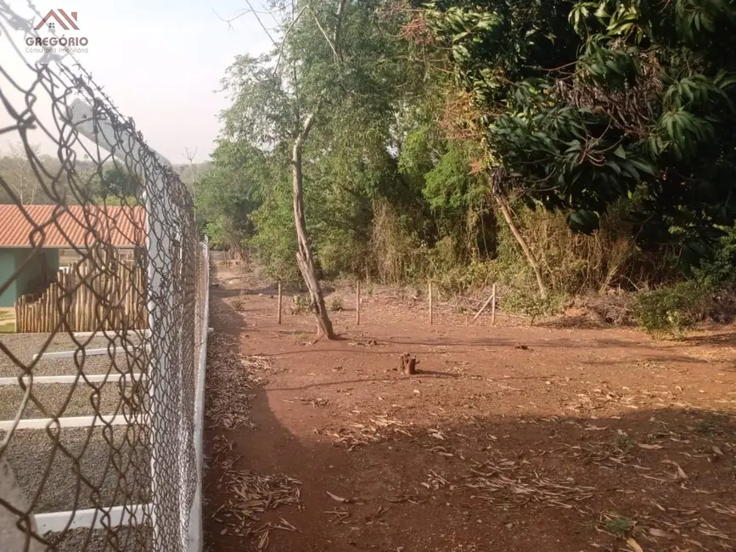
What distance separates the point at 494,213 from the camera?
58.0ft

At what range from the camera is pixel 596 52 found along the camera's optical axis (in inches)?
171

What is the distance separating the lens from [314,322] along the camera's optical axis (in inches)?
487

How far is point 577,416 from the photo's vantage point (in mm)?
5766

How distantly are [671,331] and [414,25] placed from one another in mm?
7167

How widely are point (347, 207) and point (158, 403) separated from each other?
2032 cm

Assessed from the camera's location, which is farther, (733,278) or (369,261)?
(369,261)

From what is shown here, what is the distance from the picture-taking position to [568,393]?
6625 millimetres

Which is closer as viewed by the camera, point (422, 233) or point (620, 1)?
point (620, 1)

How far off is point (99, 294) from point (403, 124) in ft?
44.0

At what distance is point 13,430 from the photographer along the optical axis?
2.42ft

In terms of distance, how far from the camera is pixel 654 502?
395 cm

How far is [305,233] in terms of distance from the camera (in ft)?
32.6

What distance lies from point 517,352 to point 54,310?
344 inches

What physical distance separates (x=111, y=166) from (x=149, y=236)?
56 centimetres

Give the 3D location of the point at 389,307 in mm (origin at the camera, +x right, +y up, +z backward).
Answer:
(614, -921, -16500)

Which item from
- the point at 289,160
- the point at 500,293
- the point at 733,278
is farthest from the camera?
the point at 500,293

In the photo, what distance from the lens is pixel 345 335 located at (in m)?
10.3

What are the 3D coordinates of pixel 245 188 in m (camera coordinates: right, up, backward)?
(-7.20, 5.13, -33.59)

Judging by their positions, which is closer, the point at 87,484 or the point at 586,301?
the point at 87,484

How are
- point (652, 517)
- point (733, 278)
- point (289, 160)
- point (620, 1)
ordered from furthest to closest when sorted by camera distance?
point (733, 278)
point (289, 160)
point (620, 1)
point (652, 517)

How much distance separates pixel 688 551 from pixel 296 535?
235 centimetres

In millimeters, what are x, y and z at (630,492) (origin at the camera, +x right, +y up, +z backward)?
(1879, -1554, -4086)
